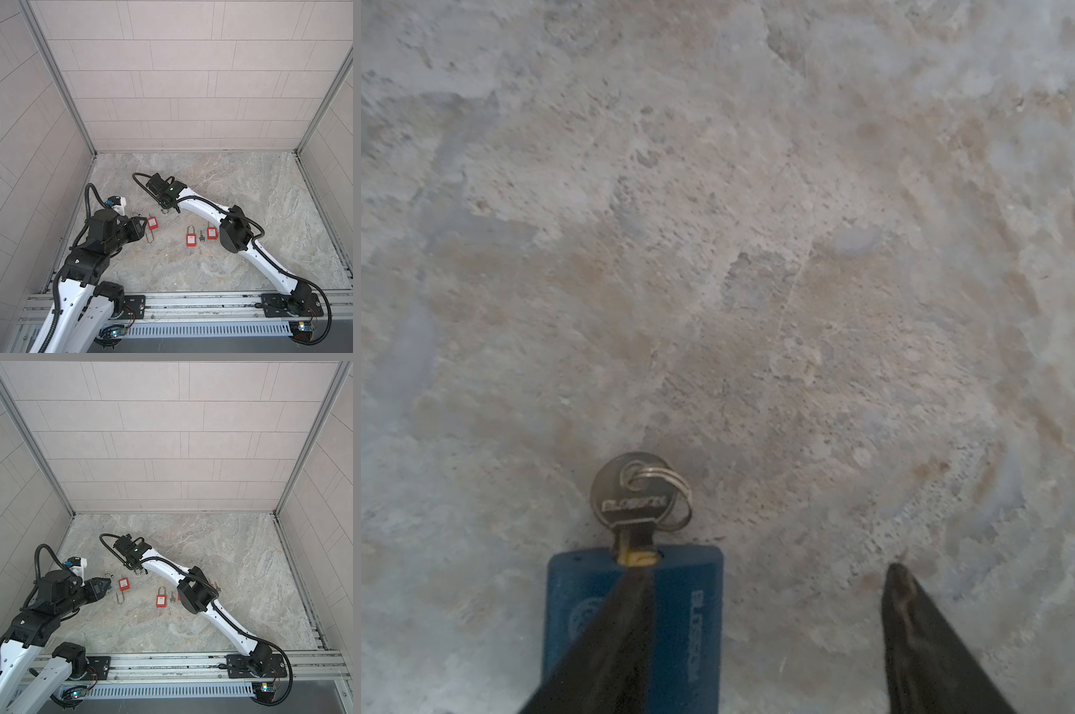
Question: The key located at (630, 497) left of the gripper?
Answer: yes

Question: For alignment with the blue padlock located at (688, 630), what lateral step should the arm take in metres? Digits only. Count right as positive.
Answer: -0.013

Question: i need the depth for the blue padlock located at (688, 630)
Report lengths in metres. Digits only.
Answer: 0.102

Question: According to the camera on the gripper, do we move up or down to point at the blue padlock located at (688, 630)?
Answer: down

Question: What's the camera depth reading for the key located at (630, 497) in metres? Digits only.
Answer: 0.109

